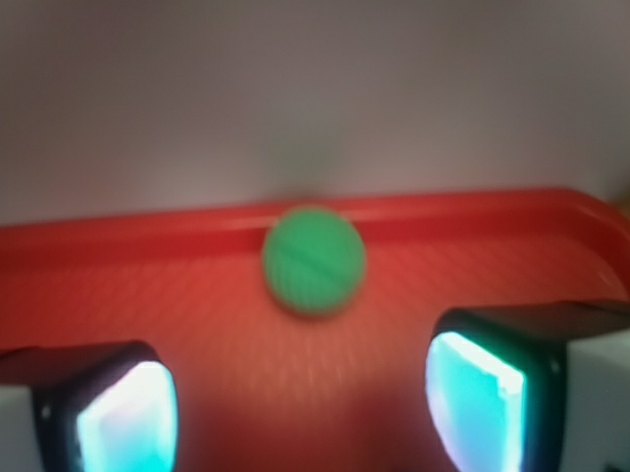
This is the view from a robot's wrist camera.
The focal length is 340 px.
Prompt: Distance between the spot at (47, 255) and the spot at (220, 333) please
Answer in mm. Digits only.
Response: 89

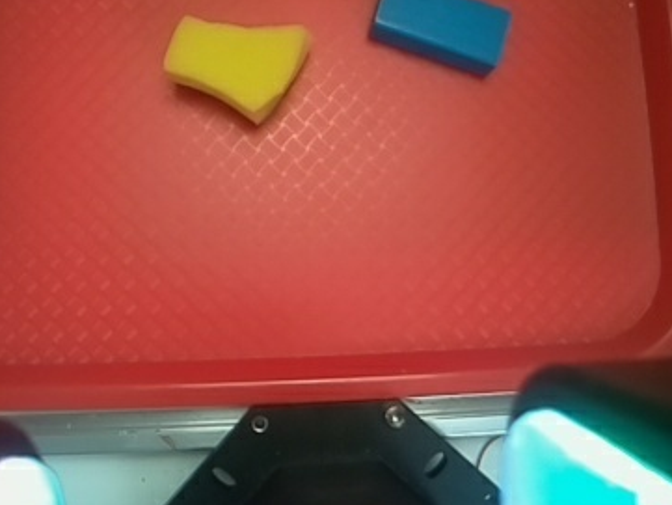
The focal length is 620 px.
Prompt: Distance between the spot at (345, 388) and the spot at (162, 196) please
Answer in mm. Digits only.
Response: 120

